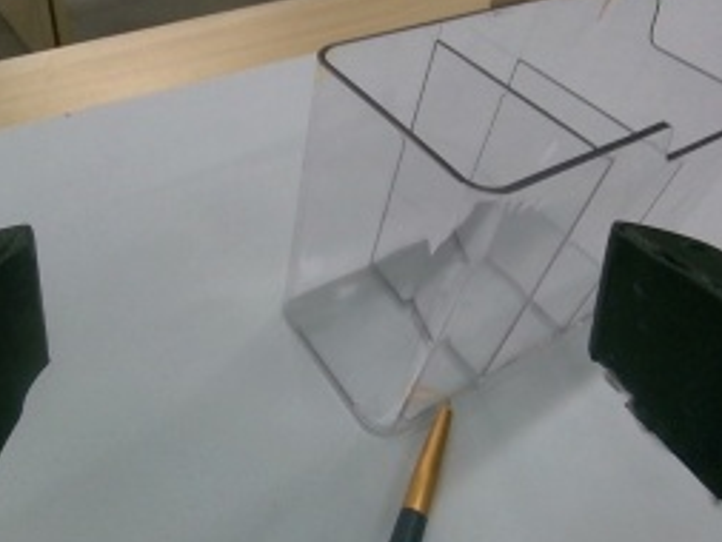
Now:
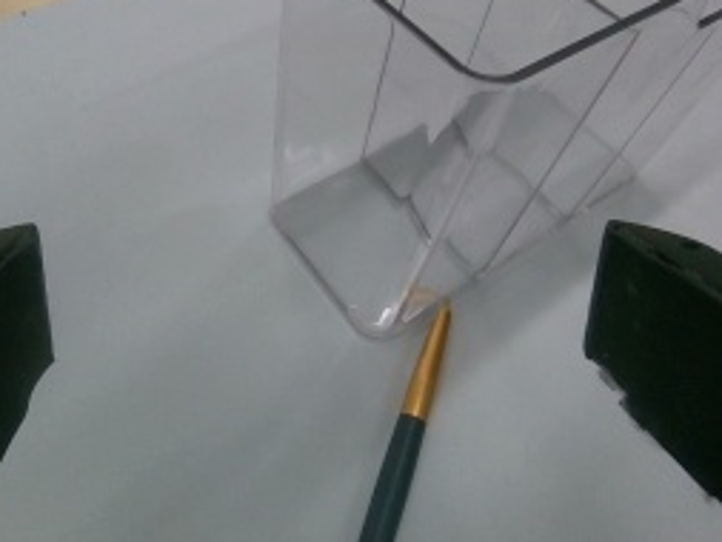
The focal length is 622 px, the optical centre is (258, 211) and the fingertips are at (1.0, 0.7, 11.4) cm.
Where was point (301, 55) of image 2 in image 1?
[321, 166]
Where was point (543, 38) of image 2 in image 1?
[534, 162]
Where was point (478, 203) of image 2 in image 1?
[475, 309]
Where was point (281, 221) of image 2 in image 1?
[292, 315]
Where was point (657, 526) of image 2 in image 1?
out of view
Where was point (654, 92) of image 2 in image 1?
[634, 215]
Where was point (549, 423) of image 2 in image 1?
[548, 526]
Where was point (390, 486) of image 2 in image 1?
out of view
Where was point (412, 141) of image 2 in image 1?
[416, 251]
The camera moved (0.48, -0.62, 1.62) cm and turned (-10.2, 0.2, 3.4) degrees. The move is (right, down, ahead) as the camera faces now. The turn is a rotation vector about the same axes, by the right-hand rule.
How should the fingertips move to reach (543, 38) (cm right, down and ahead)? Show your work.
Match in image 1: (534, 162)
Lens distortion: small, but the parallax is too slight for a reliable depth
Estimated depth ~ 13.6 cm
Right of the camera = (x - centre x) * depth / focal length = (543 - 258) * 13.6 / 622 = 6.2 cm
Down from the camera = (y - centre y) * depth / focal length = (38 - 211) * 13.6 / 622 = -3.8 cm
From the fingertips = (right, down, depth) - fingertips = (6.2, -3.8, 13.6) - (1.0, 0.7, 11.4) = (5.2, -4.5, 2.2) cm
If I closed now, would that point be between the fingertips? no
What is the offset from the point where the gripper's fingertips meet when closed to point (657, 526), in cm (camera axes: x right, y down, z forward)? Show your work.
Match in image 1: out of view, so can't triangulate
Estimated depth ~ 15.3 cm
Right of the camera ~ 10.0 cm
Down from the camera ~ 7.8 cm
From the fingertips = (right, down, depth) - fingertips = (10.0, 7.8, 15.3) - (1.0, 0.7, 11.4) = (9.0, 7.1, 3.9) cm
If I closed now, would that point be between the fingertips? no
